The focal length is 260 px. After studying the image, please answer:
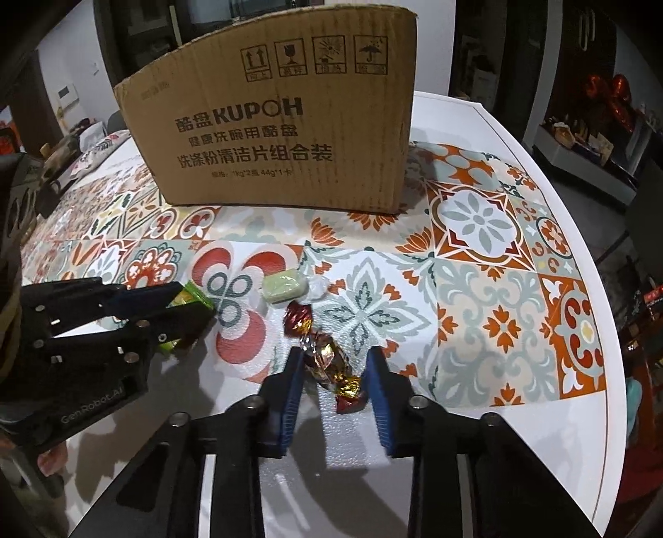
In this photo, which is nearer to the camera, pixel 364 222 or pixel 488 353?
pixel 488 353

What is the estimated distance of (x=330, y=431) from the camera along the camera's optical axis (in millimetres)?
114

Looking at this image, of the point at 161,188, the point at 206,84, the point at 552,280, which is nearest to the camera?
the point at 206,84

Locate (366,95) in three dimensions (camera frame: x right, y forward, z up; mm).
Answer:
(17, 112, 104)

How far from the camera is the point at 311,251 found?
178mm

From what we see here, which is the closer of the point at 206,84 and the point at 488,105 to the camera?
the point at 206,84

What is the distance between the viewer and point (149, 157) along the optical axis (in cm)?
16.6

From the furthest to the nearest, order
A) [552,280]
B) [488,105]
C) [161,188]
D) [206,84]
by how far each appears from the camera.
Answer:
[488,105], [161,188], [552,280], [206,84]

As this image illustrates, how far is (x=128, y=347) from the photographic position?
0.276 feet

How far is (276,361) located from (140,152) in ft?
0.74

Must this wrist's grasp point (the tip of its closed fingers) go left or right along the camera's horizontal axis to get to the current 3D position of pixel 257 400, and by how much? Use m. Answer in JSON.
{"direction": "left", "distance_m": 0.027}

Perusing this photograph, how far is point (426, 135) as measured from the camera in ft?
0.92

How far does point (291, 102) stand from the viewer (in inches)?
4.80

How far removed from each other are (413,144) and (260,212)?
0.20 meters

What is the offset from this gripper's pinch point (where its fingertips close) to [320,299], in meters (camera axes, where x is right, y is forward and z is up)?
(-0.010, 0.027, 0.028)

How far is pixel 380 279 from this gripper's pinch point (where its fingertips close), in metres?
0.06

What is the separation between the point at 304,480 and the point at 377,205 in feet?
0.60

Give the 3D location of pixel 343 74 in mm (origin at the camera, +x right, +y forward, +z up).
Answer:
(4, 102, 113)

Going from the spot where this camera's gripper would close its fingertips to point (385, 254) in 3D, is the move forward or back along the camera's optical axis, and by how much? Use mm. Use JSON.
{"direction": "forward", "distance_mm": 43}

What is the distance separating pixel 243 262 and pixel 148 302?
7.4 cm

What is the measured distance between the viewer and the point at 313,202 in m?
0.19

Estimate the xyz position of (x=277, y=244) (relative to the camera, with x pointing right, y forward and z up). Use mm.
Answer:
(-42, 184, 30)

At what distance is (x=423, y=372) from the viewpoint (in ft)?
0.42

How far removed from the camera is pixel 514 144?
0.28 metres

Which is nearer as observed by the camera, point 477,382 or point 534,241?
point 477,382

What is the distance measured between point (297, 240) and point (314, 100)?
0.328 feet
